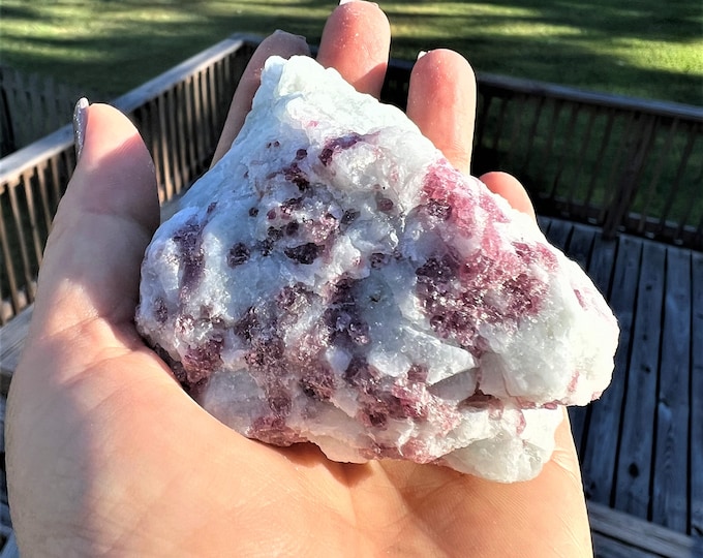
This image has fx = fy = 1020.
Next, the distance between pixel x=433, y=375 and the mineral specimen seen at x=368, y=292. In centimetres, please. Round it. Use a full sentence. Measured point to point, pixel x=433, y=375 and the mineral specimen seen at x=368, y=292 are 2 cm apart.
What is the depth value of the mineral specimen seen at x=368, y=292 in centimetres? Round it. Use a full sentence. The camera sees the mineral specimen seen at x=368, y=292 at a depth of 21 cm.
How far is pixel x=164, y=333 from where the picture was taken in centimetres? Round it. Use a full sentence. Pixel x=164, y=333 sits 22 cm from the camera.
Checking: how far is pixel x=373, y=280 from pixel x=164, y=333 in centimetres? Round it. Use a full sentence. Pixel x=373, y=280 and pixel x=164, y=333 sit about 5 cm from each other.
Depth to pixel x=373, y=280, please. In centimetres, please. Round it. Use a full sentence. Pixel x=373, y=280 sits 21 cm from the camera.
